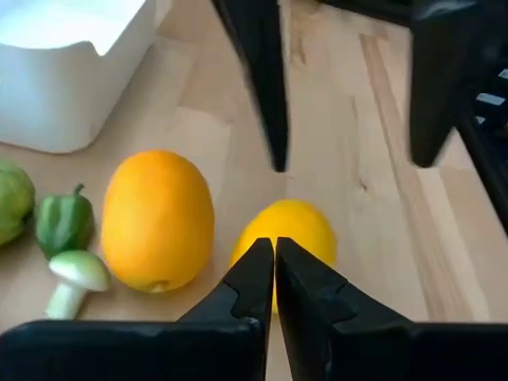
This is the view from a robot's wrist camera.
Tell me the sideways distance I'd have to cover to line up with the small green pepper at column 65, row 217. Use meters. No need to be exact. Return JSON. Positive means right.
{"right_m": -0.10}
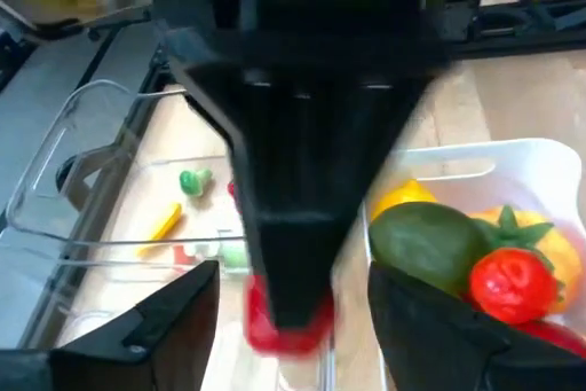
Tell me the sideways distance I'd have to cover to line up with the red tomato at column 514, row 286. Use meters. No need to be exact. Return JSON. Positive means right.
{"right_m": 0.10}
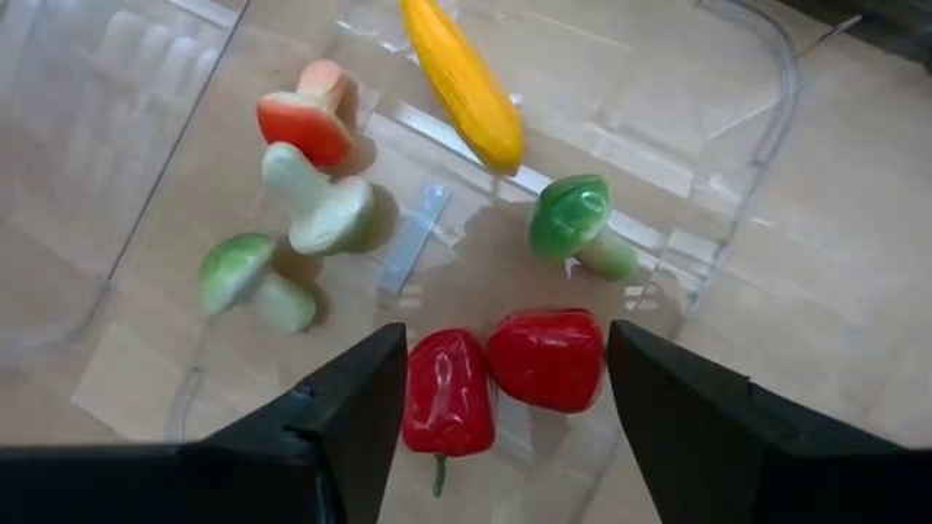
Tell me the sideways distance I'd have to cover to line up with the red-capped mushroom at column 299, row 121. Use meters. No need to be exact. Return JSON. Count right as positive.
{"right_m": -0.06}
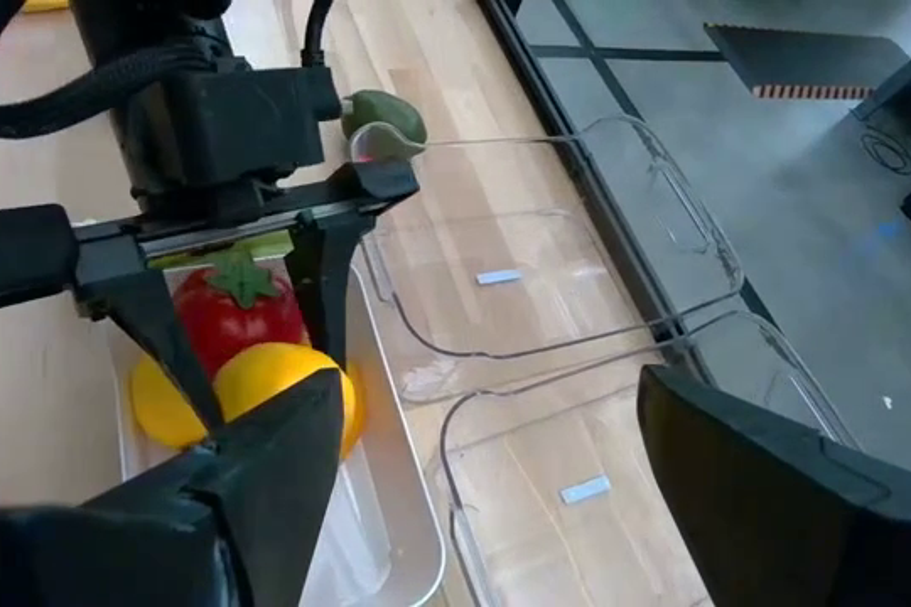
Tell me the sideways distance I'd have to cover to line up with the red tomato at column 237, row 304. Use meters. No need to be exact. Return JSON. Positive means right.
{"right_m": -0.11}
